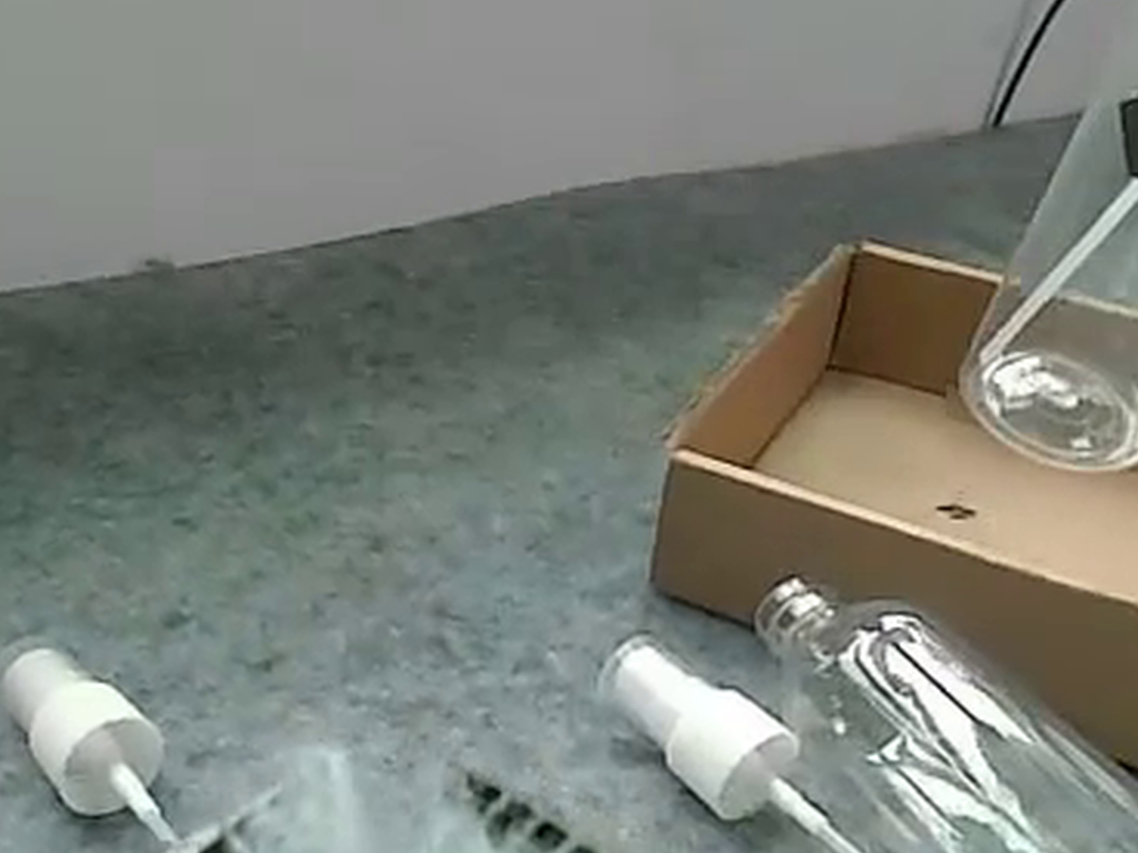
In a swap of the small white cylindrical cap at <722, 740> and the bottle at <997, 817>, is the bottle at <997, 817>'s trip across the image toward the left or right?
=> Left.
A tally swapped the sizes of the two items. Which item, the small white cylindrical cap at <722, 740> or the bottle at <997, 817>, did it record as the small one?
=> The bottle.
Sorting the image centre and the bottle at <997, 817> by x ascending, which comes first, the centre or the object?
=> The centre.
If a robot planned a grasp for the small white cylindrical cap at <722, 740> assuming it was the size of the bottle at <997, 817>, would it overestimate or underestimate the object's width?
=> Overestimate.
